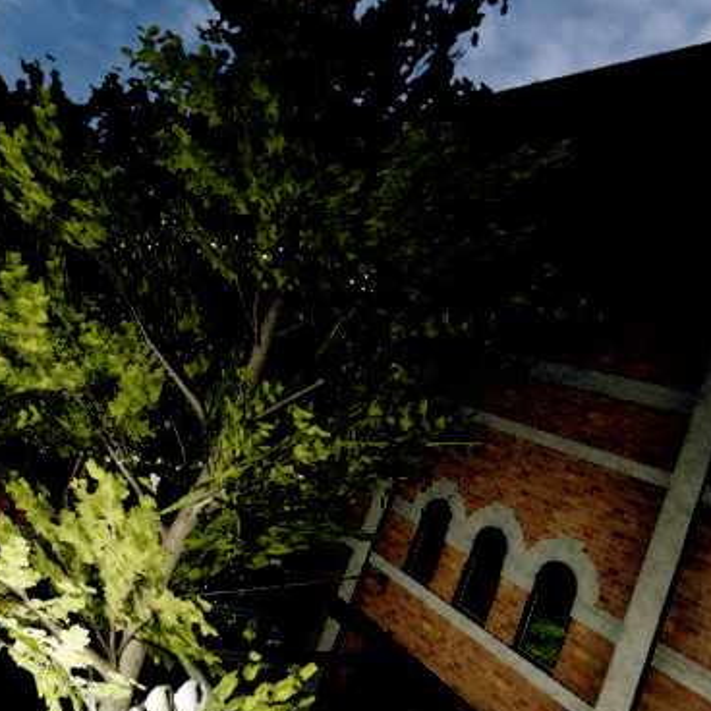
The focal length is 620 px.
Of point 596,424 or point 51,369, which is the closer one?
point 51,369

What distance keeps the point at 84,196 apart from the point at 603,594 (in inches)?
277

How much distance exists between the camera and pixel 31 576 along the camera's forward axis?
4901mm

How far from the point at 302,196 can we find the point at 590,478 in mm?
4905

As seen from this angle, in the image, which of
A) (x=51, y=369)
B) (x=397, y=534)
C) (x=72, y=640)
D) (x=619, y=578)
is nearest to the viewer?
(x=72, y=640)

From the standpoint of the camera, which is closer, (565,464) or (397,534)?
(565,464)

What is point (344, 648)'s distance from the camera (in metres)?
9.41

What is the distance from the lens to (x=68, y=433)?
585 centimetres

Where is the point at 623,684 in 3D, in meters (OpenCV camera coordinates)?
(2.59, 3.19, 6.43)

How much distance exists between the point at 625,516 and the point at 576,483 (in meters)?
0.66

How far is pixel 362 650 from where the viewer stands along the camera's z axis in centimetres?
920

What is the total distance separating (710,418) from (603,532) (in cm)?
168

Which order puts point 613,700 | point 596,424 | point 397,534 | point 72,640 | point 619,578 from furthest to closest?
point 397,534
point 596,424
point 619,578
point 613,700
point 72,640

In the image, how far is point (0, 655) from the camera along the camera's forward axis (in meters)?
10.4

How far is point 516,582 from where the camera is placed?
7.73 meters

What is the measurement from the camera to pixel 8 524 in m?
6.07

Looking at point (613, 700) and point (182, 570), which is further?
point (182, 570)

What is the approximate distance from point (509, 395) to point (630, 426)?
5.66 feet

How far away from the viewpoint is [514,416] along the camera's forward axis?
335 inches

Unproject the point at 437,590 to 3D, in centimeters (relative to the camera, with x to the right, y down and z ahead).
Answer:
(106, 310, 854)

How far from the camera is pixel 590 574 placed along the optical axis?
7133 mm

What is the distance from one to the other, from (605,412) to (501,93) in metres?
5.69

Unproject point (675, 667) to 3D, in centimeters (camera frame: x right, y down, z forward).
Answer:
(302, 294, 629)
